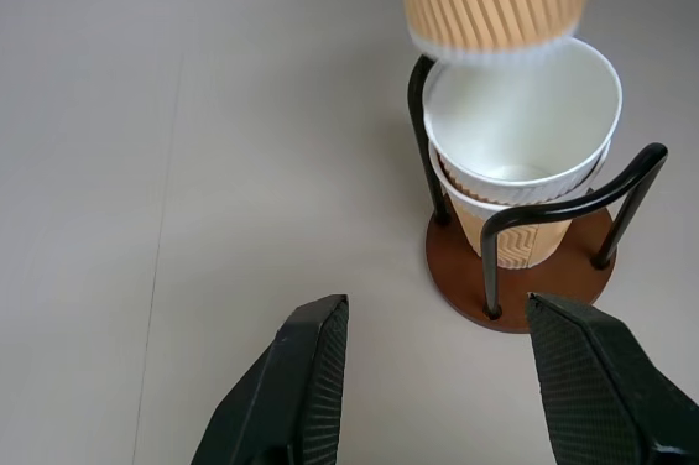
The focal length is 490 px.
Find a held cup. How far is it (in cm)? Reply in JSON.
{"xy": [495, 10], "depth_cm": 13.8}
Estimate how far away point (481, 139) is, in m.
0.243
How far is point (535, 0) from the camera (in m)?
0.136
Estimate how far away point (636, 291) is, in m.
0.266
